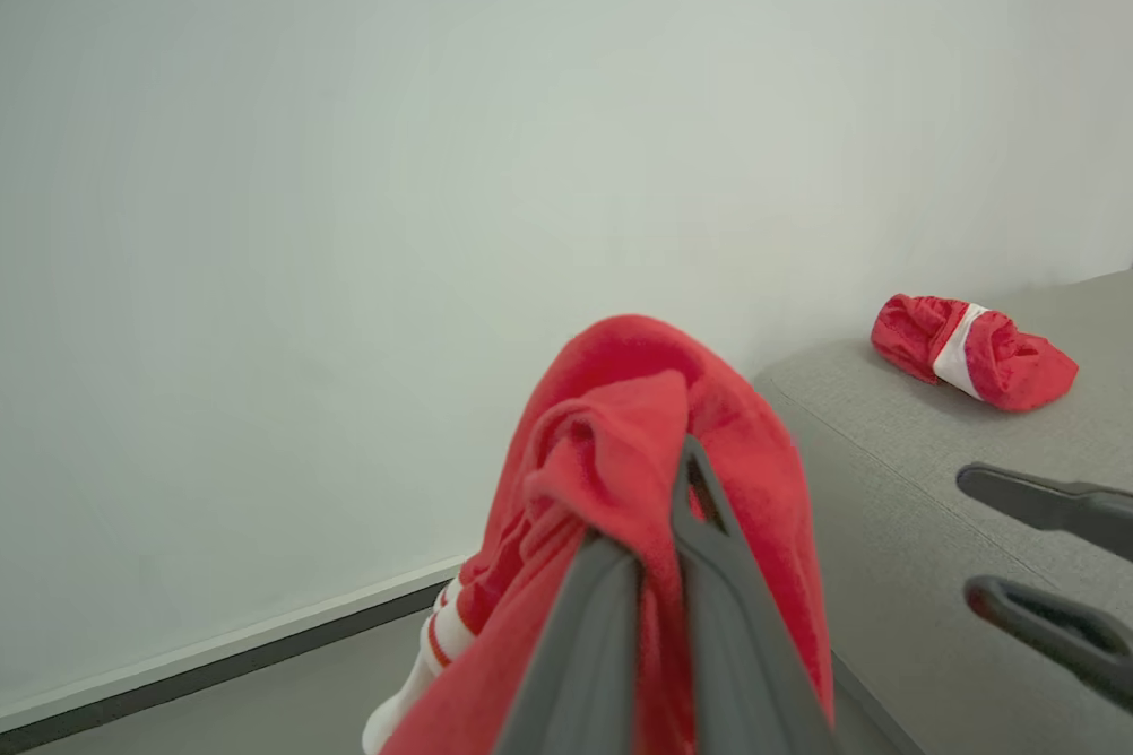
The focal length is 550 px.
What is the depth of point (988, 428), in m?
0.526
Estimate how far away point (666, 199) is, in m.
0.632
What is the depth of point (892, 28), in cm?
66.8
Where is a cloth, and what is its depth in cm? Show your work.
Location: (949, 339)
Opposite edges: (960, 389), (989, 309)
Apparent size = sqrt((989 - 960)^2 + (389 - 309)^2) = 85 px
Actual size: about 8.7 cm
Distance from the camera = focal length * actual size / apparent size = 550 * 8.7 / 85 = 56.3 cm
